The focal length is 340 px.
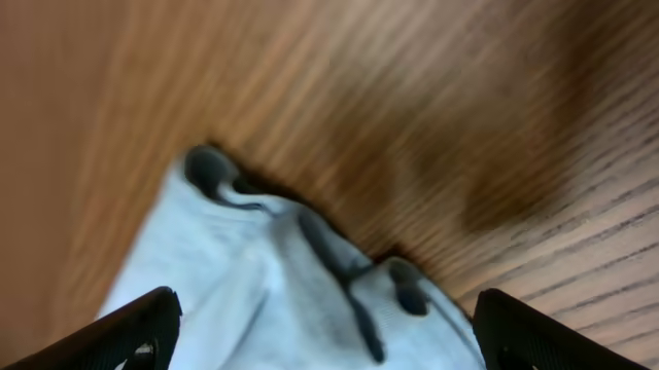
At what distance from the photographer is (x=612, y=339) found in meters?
0.106

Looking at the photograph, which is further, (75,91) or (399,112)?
(75,91)

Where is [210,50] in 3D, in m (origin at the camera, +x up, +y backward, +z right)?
(0.047, -0.118, -0.041)

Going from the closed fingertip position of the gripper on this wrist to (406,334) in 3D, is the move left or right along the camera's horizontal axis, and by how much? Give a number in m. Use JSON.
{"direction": "right", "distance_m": 0.031}

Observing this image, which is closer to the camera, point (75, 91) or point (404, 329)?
point (404, 329)

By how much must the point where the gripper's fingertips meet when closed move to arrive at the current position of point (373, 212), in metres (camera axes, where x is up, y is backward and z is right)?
(0.025, -0.026, 0.017)

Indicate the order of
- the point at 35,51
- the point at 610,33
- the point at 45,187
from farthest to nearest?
the point at 45,187 → the point at 35,51 → the point at 610,33

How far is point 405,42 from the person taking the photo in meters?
0.092

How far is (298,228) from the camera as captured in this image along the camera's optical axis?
12.9 cm

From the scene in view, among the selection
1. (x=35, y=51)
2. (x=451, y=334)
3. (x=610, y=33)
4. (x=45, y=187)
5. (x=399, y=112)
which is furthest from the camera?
(x=45, y=187)

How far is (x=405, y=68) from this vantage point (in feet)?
0.312

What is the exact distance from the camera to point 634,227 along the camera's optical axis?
90 mm

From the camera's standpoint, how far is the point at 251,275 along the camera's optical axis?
0.150 m

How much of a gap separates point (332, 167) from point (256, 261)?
0.188 ft

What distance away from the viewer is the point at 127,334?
71 mm

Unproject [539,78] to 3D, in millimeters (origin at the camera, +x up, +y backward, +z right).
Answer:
(27, -83, 54)

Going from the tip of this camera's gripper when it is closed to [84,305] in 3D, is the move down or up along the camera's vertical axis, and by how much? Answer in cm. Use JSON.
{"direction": "down", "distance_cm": 6.6}

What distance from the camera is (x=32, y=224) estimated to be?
0.243 m

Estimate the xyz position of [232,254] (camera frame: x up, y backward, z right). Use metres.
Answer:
(-0.033, -0.153, -0.043)

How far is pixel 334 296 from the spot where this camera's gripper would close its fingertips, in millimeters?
38

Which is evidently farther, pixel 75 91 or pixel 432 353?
pixel 75 91

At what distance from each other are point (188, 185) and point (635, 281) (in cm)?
15.5

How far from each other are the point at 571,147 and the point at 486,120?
22 millimetres

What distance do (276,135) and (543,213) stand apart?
0.295 feet

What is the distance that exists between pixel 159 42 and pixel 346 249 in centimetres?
10.7

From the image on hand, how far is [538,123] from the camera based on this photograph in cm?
8.8
